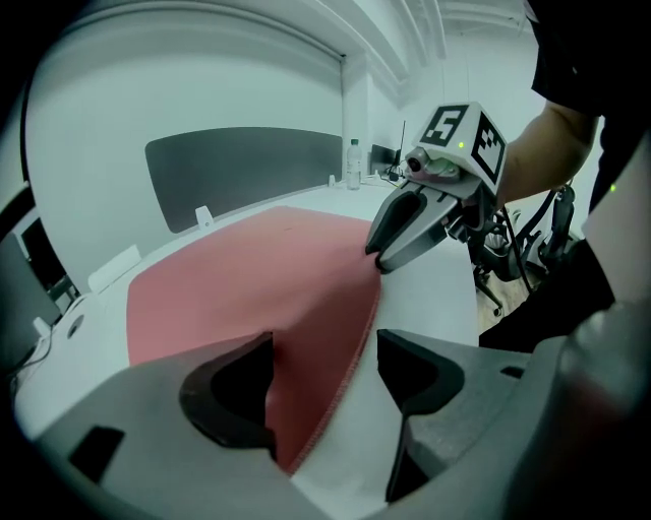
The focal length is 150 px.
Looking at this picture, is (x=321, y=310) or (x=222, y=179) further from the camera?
(x=222, y=179)

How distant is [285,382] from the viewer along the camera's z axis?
0.09m

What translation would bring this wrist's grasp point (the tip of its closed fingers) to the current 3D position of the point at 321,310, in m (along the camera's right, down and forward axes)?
(-0.013, -0.010, 0.015)

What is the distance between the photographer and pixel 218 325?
0.368 feet

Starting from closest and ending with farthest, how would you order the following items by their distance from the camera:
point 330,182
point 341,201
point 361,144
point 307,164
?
point 341,201 → point 307,164 → point 330,182 → point 361,144

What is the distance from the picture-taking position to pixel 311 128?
0.82 metres

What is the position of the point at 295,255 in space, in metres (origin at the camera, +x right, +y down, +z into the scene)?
(-0.037, -0.004, 0.177)

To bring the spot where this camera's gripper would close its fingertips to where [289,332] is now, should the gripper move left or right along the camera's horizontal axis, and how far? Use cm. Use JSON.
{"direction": "left", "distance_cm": 3.8}

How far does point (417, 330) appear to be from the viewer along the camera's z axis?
13.0 cm

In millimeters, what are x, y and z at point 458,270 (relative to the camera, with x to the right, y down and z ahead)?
(203, 19, 197)

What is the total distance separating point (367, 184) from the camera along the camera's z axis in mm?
819

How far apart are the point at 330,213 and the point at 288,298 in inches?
11.92

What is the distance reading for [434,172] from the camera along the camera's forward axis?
12.8 centimetres

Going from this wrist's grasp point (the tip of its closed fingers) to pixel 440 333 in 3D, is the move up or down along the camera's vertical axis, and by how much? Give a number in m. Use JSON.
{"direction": "down", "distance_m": 0.022}

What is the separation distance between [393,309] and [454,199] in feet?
0.41

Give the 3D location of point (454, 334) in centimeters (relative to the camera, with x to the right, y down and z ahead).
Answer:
(12.8, 7.7, 12.0)

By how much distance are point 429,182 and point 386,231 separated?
0.08m

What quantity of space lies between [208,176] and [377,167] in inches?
50.15

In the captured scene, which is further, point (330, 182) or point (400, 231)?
point (330, 182)

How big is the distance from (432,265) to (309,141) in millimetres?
643

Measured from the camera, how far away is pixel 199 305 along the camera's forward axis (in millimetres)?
125

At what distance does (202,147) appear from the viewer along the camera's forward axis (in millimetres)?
276

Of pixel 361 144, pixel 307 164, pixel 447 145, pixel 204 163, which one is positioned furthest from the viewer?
pixel 361 144

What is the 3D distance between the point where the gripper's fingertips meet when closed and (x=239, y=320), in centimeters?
8.3

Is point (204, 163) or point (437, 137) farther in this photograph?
point (204, 163)

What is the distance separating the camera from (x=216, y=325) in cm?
11.2

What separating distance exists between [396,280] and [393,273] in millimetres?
14
